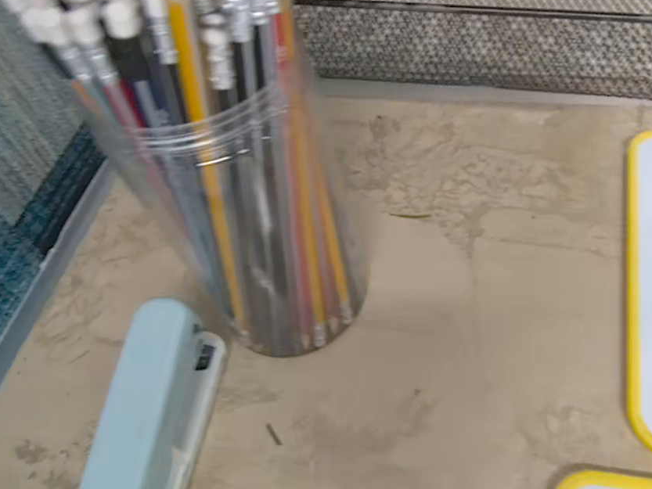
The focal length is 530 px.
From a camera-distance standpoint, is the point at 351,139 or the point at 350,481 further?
the point at 351,139

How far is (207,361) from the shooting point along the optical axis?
11.43 inches

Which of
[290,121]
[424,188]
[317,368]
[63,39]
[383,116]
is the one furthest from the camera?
[383,116]

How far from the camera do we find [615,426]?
0.23 metres

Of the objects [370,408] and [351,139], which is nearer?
[370,408]

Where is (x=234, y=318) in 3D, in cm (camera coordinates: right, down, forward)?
(-4.3, 3.6, 27.9)

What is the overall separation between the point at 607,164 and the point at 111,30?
0.947ft

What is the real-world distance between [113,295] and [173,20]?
0.726ft

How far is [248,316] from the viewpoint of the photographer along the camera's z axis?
271 mm

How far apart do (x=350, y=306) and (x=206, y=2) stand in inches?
6.40

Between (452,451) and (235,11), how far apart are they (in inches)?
7.58

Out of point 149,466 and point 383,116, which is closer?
point 149,466

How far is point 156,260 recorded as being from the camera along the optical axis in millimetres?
358

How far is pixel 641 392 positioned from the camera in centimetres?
23.1

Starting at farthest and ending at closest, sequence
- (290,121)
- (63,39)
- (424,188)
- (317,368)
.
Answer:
(424,188), (317,368), (290,121), (63,39)

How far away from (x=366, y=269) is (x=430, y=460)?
0.11m

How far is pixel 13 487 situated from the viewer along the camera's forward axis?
290mm

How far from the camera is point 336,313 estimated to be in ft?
0.92

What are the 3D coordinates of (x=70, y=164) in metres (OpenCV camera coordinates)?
(-0.189, -0.055, 0.471)

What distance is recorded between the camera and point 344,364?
0.28 metres

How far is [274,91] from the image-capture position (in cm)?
19.1

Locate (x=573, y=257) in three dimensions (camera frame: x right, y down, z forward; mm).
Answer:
(146, 6, 289)

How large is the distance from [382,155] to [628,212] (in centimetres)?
16.7
